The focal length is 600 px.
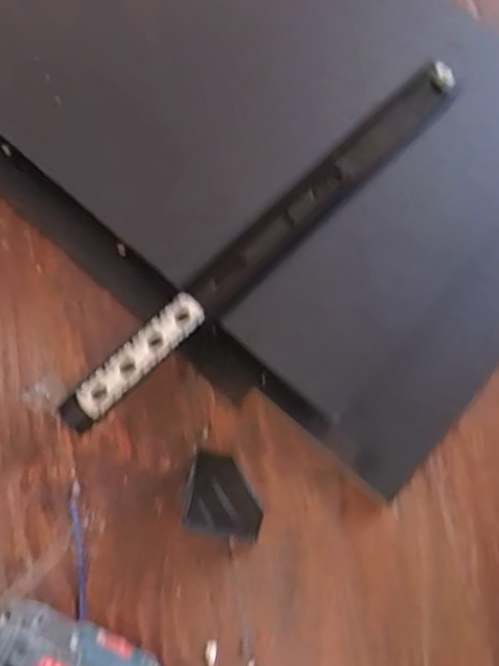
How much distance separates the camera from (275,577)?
440mm

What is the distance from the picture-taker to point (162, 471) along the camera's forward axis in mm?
453

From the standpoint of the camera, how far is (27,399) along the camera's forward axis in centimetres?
46.7

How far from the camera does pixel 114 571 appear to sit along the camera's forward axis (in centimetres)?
44.1

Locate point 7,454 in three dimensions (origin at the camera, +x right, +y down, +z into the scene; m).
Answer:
(-0.184, 0.092, 0.455)

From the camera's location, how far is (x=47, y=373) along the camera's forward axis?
0.47 meters

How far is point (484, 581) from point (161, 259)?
323mm

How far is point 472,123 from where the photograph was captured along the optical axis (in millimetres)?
465

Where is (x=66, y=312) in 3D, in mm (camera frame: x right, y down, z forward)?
(-148, -17, 482)

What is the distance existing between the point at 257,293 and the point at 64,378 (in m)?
0.17

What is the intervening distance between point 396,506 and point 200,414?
159 mm

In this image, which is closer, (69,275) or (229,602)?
(229,602)

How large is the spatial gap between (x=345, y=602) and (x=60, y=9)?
0.53 m

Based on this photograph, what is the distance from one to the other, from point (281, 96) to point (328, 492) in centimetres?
30.8

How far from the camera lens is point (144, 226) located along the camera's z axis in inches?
16.57

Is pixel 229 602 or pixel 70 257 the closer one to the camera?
pixel 229 602

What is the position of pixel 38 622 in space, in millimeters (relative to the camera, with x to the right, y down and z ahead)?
(-137, 187, 391)

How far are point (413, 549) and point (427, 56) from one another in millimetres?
378

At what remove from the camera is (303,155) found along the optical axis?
462mm

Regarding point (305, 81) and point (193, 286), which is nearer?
point (193, 286)

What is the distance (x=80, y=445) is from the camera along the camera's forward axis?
45.6 centimetres
